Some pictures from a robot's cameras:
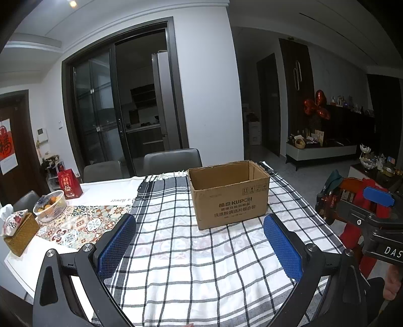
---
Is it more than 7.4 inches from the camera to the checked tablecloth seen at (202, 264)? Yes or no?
Yes.
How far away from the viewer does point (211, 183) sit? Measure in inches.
22.1 inches.
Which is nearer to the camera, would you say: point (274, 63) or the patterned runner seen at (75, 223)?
The patterned runner seen at (75, 223).
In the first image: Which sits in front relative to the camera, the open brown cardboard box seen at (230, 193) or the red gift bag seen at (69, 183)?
The open brown cardboard box.
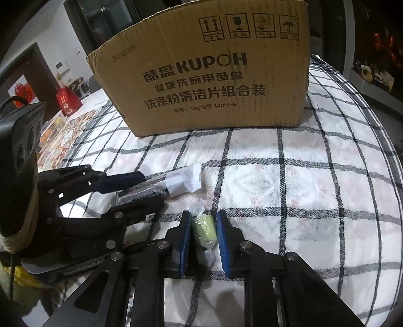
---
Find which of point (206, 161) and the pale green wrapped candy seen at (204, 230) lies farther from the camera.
Point (206, 161).
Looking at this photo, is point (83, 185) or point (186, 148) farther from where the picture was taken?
Point (186, 148).
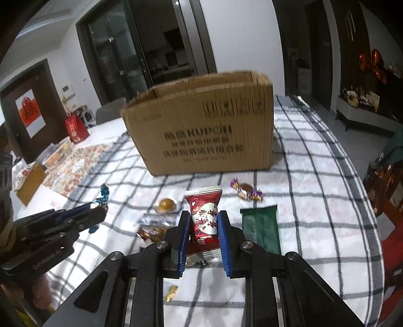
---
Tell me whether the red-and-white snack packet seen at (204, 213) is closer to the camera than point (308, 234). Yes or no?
Yes.
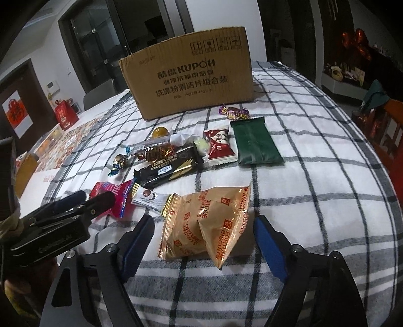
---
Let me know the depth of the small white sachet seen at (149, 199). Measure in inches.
6.2 inches.
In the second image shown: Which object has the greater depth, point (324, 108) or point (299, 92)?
Point (324, 108).
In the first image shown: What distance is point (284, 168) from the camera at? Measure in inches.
91.7 inches.
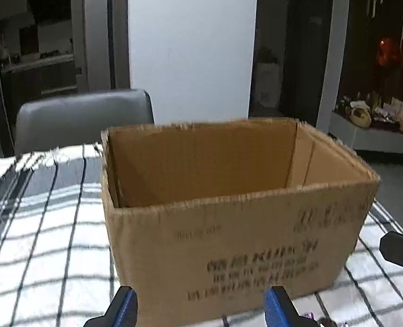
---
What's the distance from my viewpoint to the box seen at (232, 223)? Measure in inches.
7.5 inches.
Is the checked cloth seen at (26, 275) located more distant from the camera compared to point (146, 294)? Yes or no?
Yes.
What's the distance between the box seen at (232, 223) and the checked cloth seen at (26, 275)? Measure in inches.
10.8 inches.
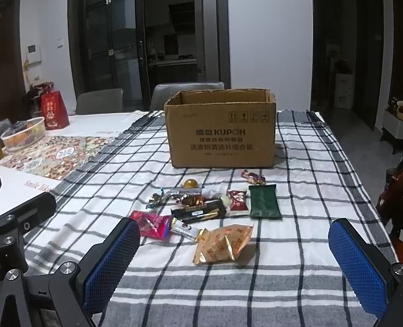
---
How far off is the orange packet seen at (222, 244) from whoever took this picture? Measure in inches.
11.3 inches.
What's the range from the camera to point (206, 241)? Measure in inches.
12.9 inches.
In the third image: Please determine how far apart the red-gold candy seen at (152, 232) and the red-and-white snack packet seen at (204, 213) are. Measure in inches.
4.6 inches.
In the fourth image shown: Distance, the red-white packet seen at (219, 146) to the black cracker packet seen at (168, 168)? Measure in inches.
2.6 inches.
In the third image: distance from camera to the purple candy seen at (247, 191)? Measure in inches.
8.7 inches.
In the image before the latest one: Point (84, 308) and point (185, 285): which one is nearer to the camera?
Point (185, 285).
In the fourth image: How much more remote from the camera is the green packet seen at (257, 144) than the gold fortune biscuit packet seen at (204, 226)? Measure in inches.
3.2 inches.
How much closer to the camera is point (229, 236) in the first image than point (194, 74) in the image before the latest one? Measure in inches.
36.5 inches.
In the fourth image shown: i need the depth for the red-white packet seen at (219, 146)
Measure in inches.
7.0 inches.
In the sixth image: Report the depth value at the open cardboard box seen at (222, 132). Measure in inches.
18.6 inches.
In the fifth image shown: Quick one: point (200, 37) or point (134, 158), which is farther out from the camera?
Point (200, 37).
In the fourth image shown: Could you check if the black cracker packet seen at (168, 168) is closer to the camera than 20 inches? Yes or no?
Yes.
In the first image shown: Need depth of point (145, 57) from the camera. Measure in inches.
104.5 inches.
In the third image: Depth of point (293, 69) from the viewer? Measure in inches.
90.7 inches.
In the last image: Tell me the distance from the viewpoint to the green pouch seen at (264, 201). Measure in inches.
15.3 inches.
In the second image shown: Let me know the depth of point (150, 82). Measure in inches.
5.3 inches.
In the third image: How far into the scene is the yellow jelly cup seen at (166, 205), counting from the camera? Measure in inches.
9.2 inches.
